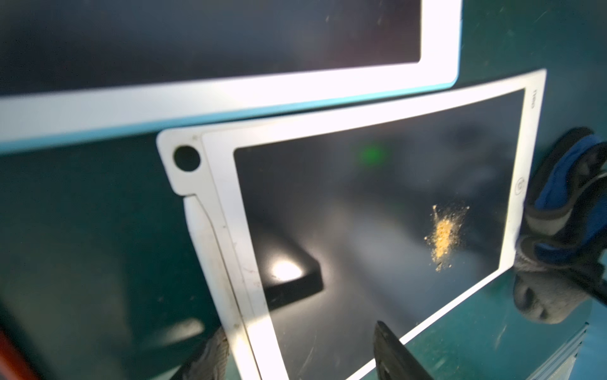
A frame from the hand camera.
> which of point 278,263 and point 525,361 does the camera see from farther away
point 525,361
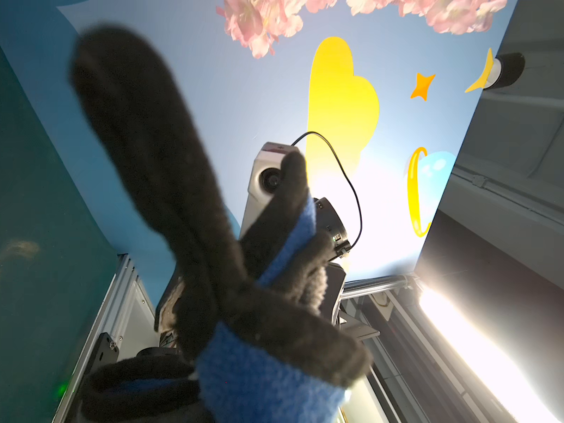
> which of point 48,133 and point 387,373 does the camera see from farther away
point 48,133
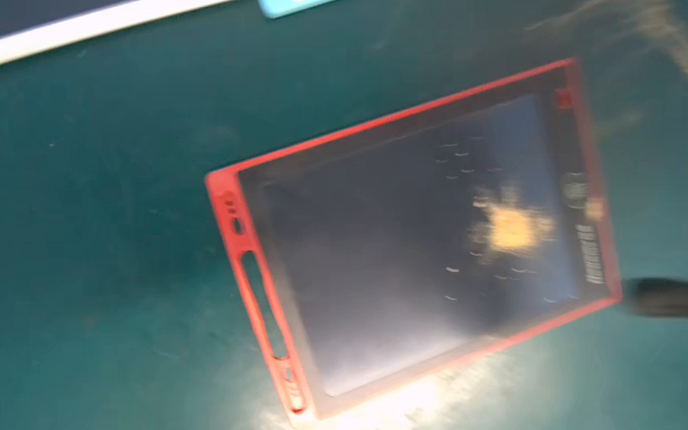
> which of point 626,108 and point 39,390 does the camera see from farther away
point 626,108
